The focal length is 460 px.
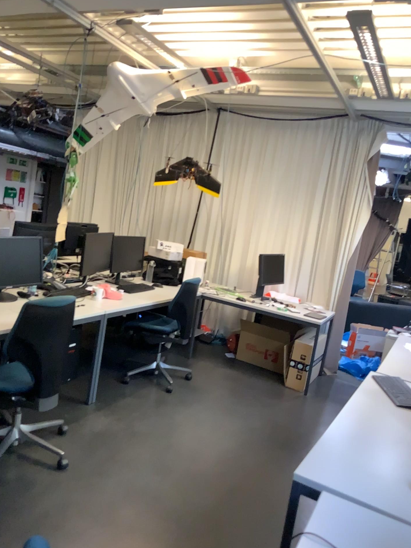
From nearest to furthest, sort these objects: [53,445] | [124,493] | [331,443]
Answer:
[331,443]
[124,493]
[53,445]

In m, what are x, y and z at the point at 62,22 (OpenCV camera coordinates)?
(-1.10, -1.93, 3.51)

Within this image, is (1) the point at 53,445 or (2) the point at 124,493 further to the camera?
(1) the point at 53,445

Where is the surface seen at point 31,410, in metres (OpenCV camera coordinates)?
(-1.18, 0.93, 3.13)

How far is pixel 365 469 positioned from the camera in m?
1.69

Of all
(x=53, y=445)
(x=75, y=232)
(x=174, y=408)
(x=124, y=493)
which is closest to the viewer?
(x=124, y=493)

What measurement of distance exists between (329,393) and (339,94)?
9.59 ft

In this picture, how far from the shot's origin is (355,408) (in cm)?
228

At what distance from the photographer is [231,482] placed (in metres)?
2.74

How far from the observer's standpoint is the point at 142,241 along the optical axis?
15.0ft

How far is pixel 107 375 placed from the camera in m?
4.11

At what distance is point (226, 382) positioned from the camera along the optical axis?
443cm

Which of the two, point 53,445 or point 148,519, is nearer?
point 148,519

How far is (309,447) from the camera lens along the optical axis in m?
3.30

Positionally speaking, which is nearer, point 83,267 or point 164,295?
point 83,267

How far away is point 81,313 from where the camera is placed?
3354 mm

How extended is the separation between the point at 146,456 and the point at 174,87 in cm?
309

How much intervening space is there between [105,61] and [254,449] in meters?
3.27

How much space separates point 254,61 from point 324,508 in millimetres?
4244

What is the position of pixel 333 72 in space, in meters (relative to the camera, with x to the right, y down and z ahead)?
(1.18, -1.87, 4.25)

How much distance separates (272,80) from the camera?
466cm

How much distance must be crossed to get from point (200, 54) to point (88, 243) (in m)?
2.22

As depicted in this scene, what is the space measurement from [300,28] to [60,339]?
3015 mm
